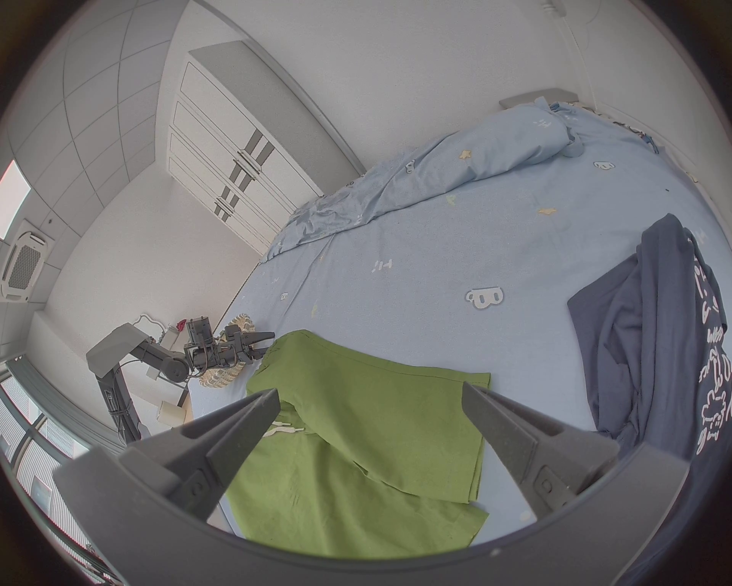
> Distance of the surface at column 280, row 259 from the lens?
Its depth is about 39.8in.
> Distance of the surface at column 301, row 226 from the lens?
Its depth is about 35.3in.
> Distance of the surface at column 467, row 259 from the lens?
Its depth is about 11.7in.
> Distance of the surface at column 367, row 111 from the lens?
Its depth is about 43.2in.
